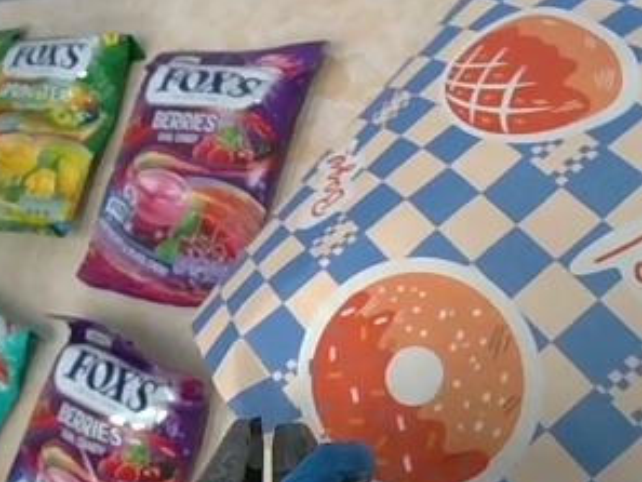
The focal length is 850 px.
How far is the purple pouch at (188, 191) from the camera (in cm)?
50.6
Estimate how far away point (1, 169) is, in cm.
59.0
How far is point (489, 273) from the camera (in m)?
0.18
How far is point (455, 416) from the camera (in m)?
0.17
